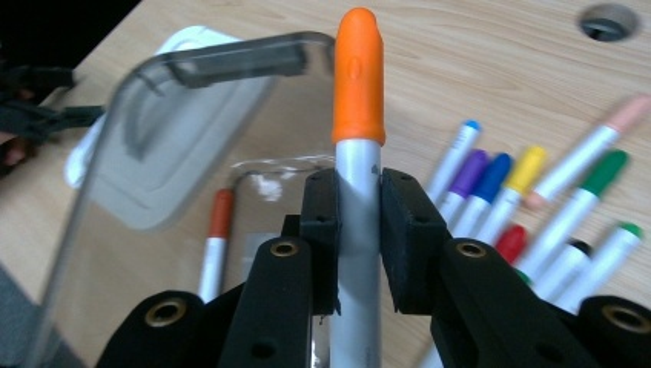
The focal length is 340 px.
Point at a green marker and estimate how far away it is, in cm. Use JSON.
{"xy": [532, 264], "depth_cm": 23.4}
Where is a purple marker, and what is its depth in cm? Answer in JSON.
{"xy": [469, 174], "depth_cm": 26.8}
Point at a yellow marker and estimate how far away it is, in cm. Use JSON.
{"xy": [530, 164], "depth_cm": 26.1}
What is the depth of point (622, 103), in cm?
28.0
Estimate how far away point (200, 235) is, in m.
0.314
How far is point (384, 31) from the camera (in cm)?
36.6
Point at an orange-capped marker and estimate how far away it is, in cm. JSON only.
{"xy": [224, 197], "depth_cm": 30.9}
